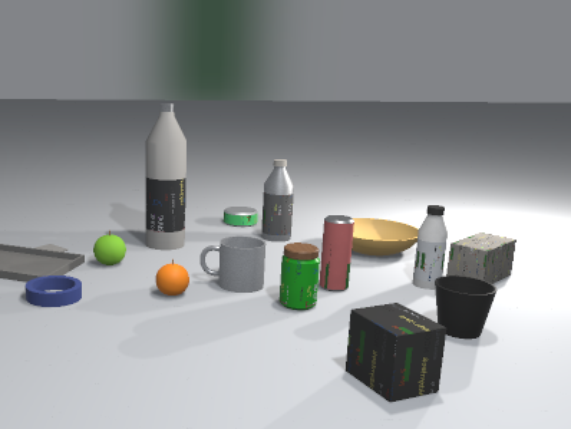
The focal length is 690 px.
What depth would a depth sensor at the camera report for the tray seen at (12, 261)?
A) 0.8 m B) 1.3 m C) 2.1 m D) 0.5 m
B
What depth does the camera see the bottle seen at (431, 248) at?
A) 2.4 m B) 1.3 m
B
If I'm looking through this camera, how far away is the can seen at (336, 253)?
A) 2.2 m B) 1.3 m C) 3.7 m D) 0.7 m
B
Give me the difference in range between point (236, 271) and point (399, 317), the first being farther.
A) 0.5 m B) 0.3 m C) 0.9 m
B
Which sits in front relative to the camera, point (221, 253) or point (271, 257)?
A) point (271, 257) B) point (221, 253)
B
Give the 3D distance separating the can seen at (336, 253) and the box seen at (482, 257).
A) 0.2 m B) 0.3 m
B
I need to know: is the box seen at (482, 257) over 0.7 m from the camera?
A) Yes B) No
A
Let me know the depth of point (307, 303).
A) 2.6 m B) 1.2 m C) 12.5 m D) 5.7 m
B
